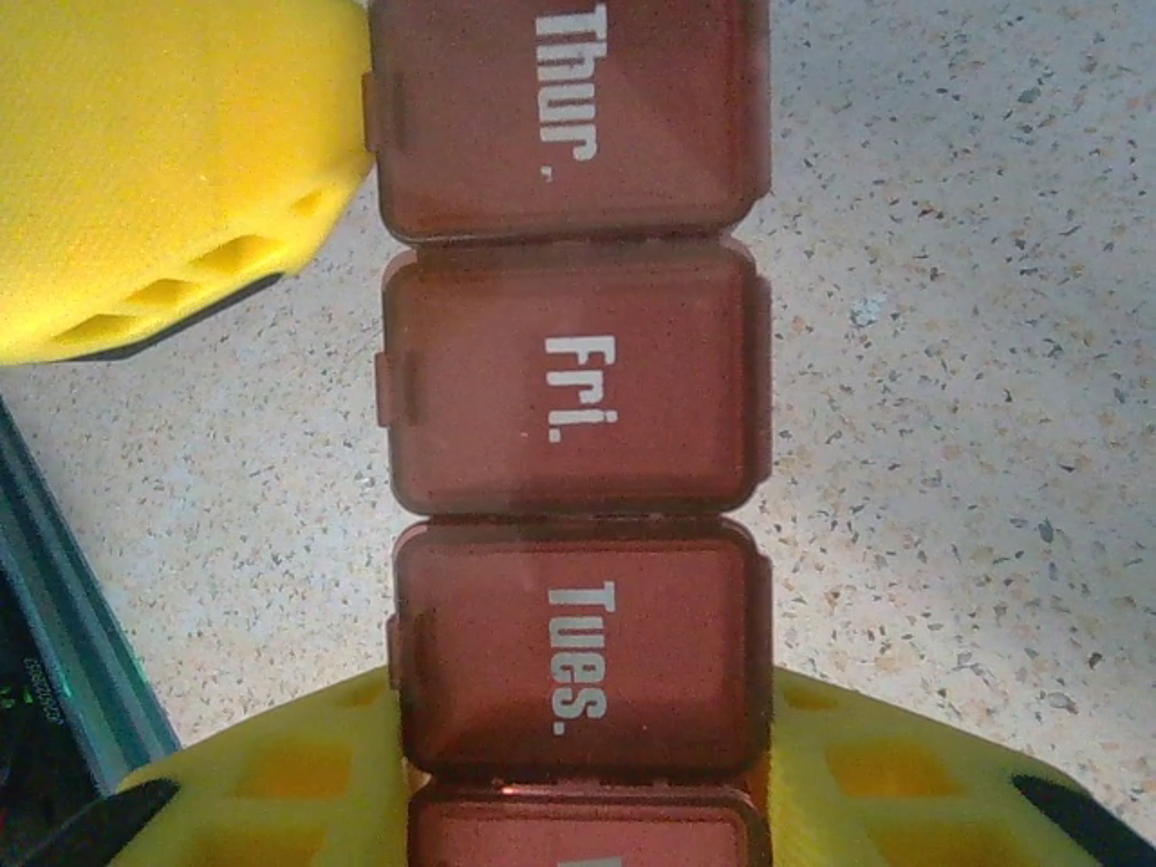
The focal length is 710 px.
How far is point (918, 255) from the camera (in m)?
0.195
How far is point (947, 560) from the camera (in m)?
0.175
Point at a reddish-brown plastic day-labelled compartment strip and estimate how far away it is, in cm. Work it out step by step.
Location: (571, 378)
Edge pixels: (378, 378), (768, 378)
Span in pixels = 768 − 378 = 390 px
Physical span ≈ 4.1 cm
Distance from the camera = focal length × physical span ÷ span in pixels = 710 × 4.1 ÷ 390 = 7.5 cm
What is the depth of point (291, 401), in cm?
30.6
